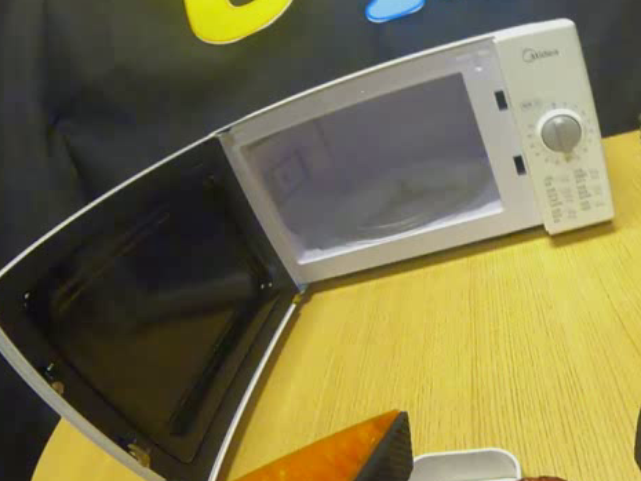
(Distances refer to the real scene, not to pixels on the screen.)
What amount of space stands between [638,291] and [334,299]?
1.052ft

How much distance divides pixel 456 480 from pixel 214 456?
0.643 ft

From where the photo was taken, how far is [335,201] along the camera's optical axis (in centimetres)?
56.3

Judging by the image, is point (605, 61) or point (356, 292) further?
point (605, 61)

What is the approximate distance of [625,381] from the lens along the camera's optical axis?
0.22m

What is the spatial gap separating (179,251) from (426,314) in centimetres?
23.6

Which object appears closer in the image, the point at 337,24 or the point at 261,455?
the point at 261,455

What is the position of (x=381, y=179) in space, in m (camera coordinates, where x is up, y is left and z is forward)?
(0.084, -0.072, 0.543)

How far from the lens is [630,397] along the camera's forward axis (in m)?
0.21

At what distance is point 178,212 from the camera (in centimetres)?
41.1

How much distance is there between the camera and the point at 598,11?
24.00 inches

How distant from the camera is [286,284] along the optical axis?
1.766 feet

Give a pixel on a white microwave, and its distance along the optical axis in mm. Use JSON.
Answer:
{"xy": [430, 156], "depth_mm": 492}

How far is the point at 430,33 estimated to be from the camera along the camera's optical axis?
2.440 feet

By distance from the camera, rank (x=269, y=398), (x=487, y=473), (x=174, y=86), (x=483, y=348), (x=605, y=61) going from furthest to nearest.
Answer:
(x=174, y=86) → (x=605, y=61) → (x=269, y=398) → (x=483, y=348) → (x=487, y=473)

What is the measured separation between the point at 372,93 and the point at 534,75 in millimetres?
152

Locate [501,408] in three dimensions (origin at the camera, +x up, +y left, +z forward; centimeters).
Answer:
(-12.7, -10.8, 25.8)

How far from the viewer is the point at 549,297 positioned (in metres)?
0.33
